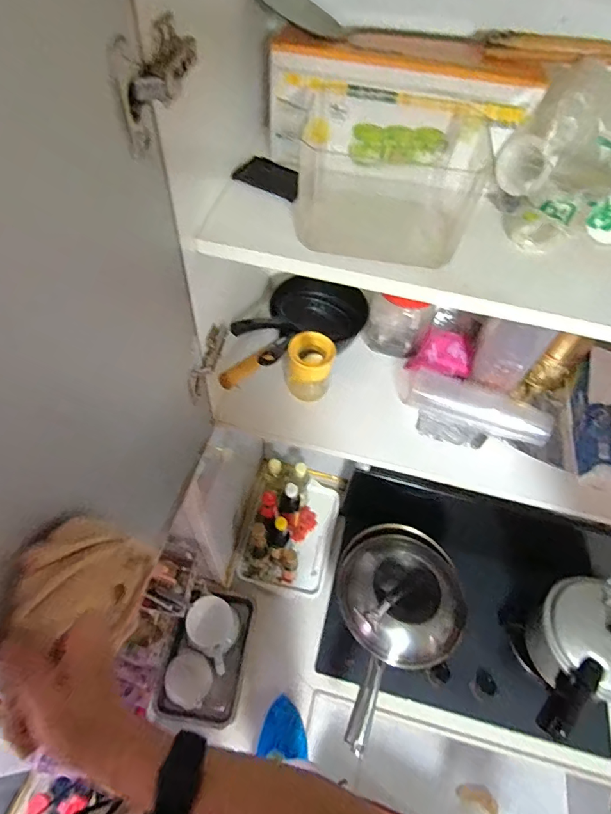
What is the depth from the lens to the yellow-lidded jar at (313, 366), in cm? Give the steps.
Edge pixels: (310, 331), (310, 402)
True span across the line of sight ~ 11.0 cm
Apparent span = 402 - 331 = 71 px
Focal length ~ 450 px
Distance = focal length * true span / apparent span = 450 * 11.0 / 71 = 69.7 cm
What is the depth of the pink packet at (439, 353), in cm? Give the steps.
Edge pixels: (407, 360), (469, 373)
True span across the line of sight ~ 10.7 cm
Apparent span = sqrt((469 - 407)**2 + (373 - 360)**2) = 63 px
Distance = focal length * true span / apparent span = 450 * 10.7 / 63 = 76.4 cm
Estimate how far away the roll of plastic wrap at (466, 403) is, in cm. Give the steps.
Edge pixels: (397, 379), (551, 434)
True span across the line of sight ~ 25.5 cm
Apparent span = sqrt((551 - 397)**2 + (434 - 379)**2) = 164 px
Distance = focal length * true span / apparent span = 450 * 25.5 / 164 = 70.0 cm
